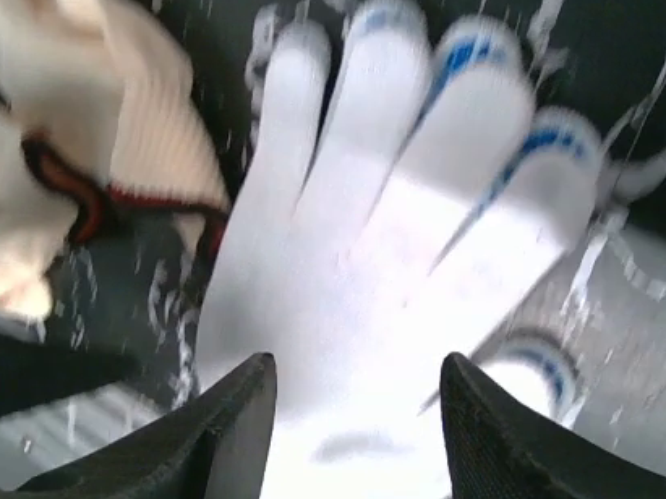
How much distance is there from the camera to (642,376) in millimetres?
187

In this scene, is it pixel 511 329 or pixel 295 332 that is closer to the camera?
pixel 511 329

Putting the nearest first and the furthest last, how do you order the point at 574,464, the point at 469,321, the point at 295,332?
the point at 574,464, the point at 469,321, the point at 295,332

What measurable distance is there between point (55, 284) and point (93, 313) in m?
0.03

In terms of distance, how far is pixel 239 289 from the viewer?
252mm

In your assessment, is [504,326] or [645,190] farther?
[504,326]

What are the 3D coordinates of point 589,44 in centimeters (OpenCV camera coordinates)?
(7.1, -5.7, 17.5)

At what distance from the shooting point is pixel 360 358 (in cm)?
23.0

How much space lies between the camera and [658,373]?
0.605 feet

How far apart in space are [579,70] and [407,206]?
64 mm

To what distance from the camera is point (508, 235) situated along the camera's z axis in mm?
187

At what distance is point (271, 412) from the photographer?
0.448 feet

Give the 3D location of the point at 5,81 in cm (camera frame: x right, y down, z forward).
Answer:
(-14.2, -7.3, 28.7)

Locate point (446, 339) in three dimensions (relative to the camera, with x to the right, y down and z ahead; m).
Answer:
(0.037, 0.030, 0.206)

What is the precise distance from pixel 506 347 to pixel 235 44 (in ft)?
0.49

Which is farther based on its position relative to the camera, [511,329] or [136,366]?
[136,366]

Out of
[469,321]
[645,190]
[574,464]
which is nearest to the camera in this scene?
[574,464]

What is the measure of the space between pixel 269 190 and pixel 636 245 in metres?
0.12

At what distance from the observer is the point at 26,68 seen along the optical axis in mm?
271

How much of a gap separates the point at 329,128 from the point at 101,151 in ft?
0.40

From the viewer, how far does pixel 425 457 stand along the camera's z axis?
225mm

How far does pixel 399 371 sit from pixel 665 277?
9.2 centimetres

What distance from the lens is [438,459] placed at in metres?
0.22
